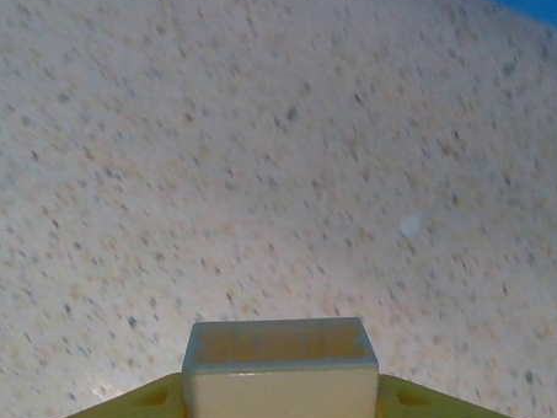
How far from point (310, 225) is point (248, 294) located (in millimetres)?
36

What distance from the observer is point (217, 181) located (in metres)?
0.193

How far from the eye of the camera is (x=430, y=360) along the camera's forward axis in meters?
0.183

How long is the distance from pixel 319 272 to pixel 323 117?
0.200ft

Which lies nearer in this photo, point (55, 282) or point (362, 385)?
point (362, 385)

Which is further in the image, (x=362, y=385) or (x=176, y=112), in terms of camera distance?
(x=176, y=112)

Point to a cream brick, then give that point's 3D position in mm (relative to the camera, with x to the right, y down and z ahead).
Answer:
(279, 371), at (0, 26, 76)

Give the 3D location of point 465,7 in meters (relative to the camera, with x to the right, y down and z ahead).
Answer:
(0.073, -0.078, 0.189)

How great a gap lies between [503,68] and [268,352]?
0.159m

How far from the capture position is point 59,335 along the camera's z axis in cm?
19.5

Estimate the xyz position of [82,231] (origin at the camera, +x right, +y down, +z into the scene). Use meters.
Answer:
(-0.080, 0.009, 0.196)

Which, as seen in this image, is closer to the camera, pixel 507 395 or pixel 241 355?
pixel 241 355

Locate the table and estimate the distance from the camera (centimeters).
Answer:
(126, 107), 19.8 centimeters

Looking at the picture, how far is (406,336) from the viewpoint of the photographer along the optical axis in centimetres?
18.4

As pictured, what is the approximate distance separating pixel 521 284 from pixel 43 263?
0.190 m

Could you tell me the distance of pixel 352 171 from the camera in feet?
0.621

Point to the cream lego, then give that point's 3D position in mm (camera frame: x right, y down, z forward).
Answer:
(279, 414), at (0, 33, 77)

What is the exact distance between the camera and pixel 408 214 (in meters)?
0.187

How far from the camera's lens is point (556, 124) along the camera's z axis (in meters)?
0.184

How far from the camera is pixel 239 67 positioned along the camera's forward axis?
0.639 ft
